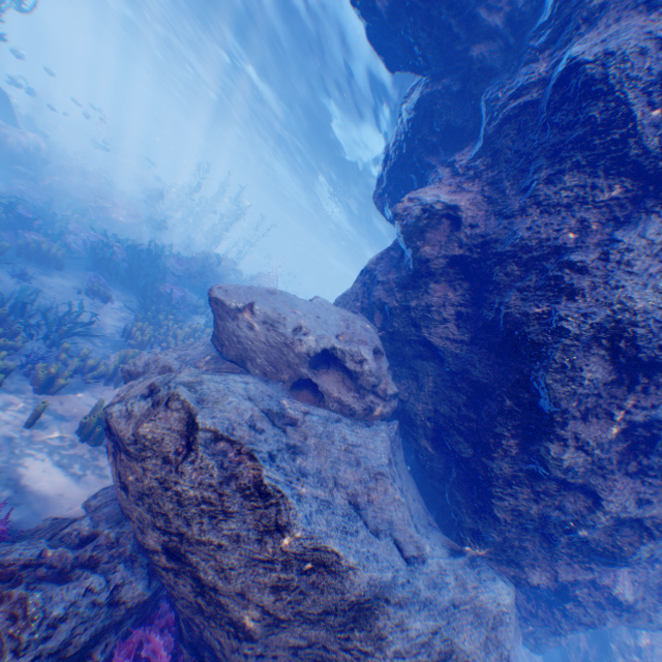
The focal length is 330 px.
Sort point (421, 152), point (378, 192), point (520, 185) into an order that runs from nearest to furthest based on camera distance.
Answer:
point (520, 185) → point (421, 152) → point (378, 192)

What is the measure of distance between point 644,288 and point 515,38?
4.63 m

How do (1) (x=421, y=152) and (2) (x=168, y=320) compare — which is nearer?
(1) (x=421, y=152)

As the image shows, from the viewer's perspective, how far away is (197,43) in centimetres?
2244

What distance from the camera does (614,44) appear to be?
3949mm

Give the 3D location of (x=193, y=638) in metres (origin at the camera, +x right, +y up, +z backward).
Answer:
(-1.80, -4.03, -4.34)

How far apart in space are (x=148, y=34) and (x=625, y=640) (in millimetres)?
46163

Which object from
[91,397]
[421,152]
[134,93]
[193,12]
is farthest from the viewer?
[134,93]

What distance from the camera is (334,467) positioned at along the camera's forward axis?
16.5 ft

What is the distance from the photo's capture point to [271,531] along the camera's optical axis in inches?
149

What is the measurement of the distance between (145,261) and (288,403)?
38.0 ft

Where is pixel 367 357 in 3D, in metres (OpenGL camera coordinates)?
(0.70, -0.50, -6.28)

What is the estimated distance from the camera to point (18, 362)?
7.16 meters

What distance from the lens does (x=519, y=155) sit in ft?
16.9

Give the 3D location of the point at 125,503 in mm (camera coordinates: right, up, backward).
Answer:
(-2624, -2201, -4230)

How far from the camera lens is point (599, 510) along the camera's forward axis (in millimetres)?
4543

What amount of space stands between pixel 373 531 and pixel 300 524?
1.32 metres

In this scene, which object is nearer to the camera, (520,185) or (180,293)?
(520,185)

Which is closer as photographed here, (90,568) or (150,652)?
(90,568)

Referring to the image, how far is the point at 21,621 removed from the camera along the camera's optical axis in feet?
9.96

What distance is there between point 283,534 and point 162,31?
1403 inches

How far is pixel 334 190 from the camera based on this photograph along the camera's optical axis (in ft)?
87.8

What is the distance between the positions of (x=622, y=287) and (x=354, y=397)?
4264 millimetres
